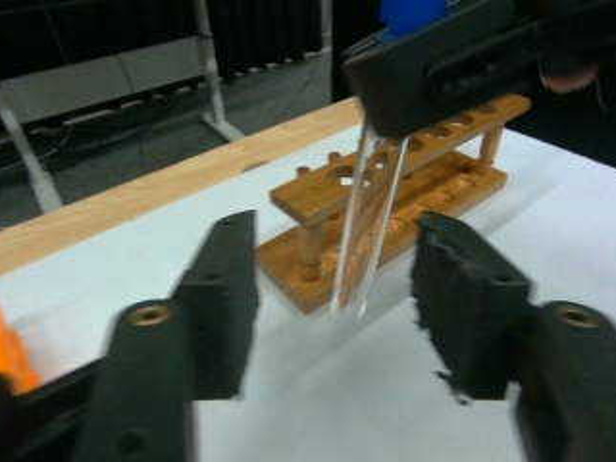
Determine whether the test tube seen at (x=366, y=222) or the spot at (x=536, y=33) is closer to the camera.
The spot at (x=536, y=33) is closer to the camera.
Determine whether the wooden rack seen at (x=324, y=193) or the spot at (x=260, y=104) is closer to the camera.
The wooden rack seen at (x=324, y=193) is closer to the camera.
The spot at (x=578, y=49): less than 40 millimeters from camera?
no
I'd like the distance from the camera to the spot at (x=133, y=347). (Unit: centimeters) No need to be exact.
The camera is 6 centimeters from the spot at (x=133, y=347).
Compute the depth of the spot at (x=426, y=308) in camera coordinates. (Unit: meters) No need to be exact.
Around 0.09 meters.
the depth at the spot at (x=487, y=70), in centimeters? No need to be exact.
10 centimeters.
